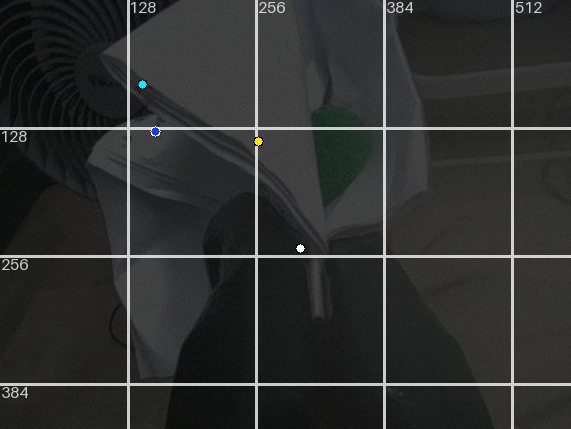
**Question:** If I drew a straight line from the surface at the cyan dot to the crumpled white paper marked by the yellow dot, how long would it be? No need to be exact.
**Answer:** 2 centimetres.

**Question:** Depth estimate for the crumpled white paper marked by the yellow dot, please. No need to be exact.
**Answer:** 8 centimetres.

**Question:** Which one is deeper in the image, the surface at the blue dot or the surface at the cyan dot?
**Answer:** The surface at the blue dot.

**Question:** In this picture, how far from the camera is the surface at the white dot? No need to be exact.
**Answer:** 8 centimetres.

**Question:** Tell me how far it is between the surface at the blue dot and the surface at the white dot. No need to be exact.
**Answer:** 6 centimetres.

